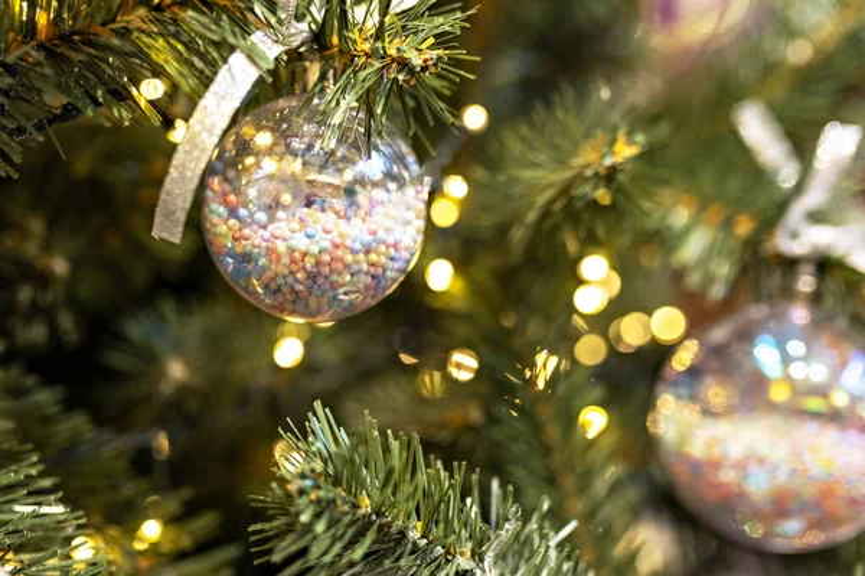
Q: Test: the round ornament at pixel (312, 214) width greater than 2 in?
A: yes
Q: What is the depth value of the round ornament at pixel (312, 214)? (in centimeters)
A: 44.3
